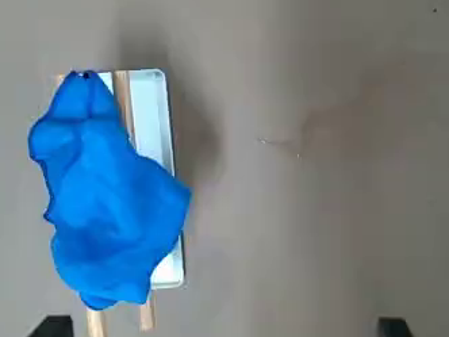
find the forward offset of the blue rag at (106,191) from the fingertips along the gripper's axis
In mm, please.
approximately 254 mm
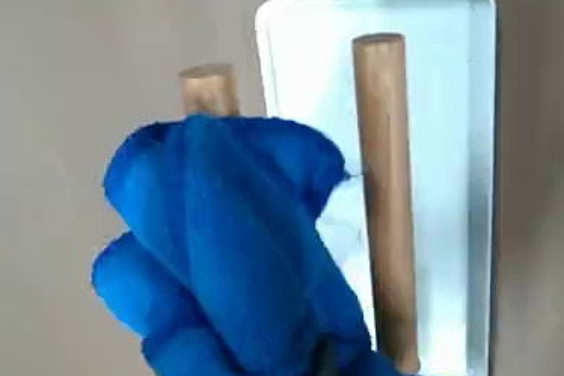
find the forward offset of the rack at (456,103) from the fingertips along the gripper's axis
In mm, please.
approximately 113 mm
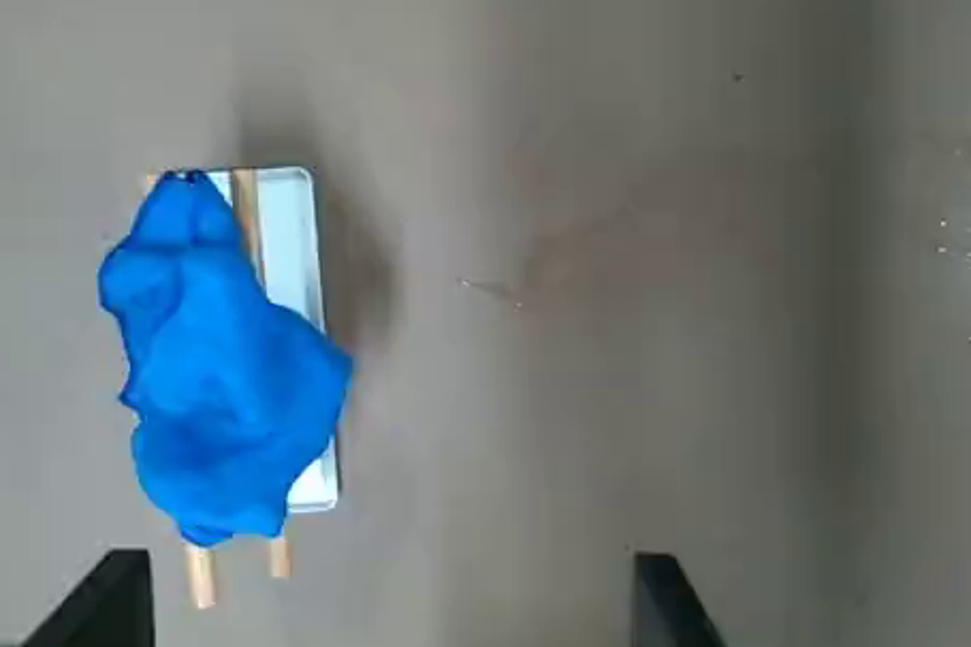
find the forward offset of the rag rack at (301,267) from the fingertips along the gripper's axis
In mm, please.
approximately 410 mm
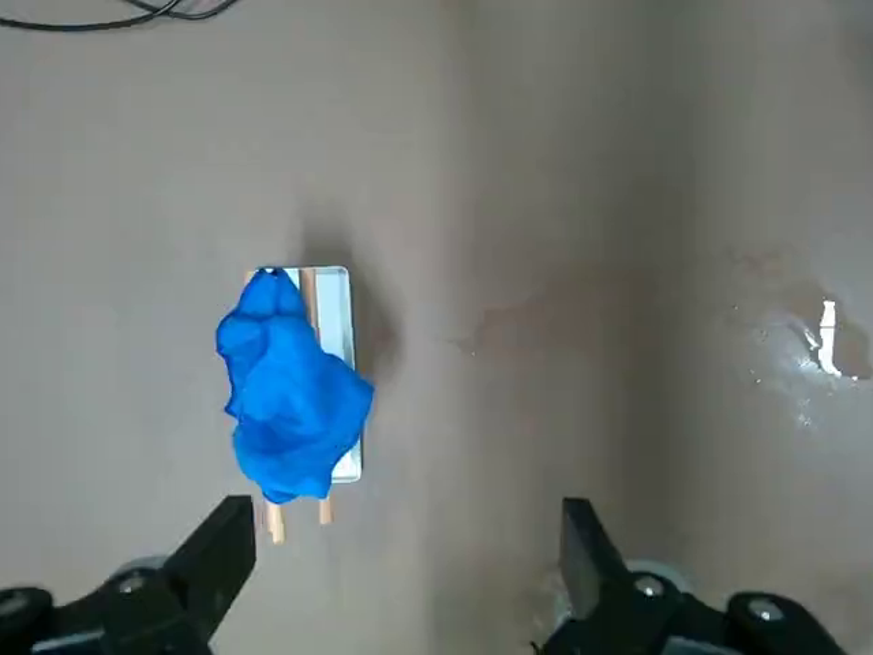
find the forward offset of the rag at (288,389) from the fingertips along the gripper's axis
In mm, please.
approximately 266 mm
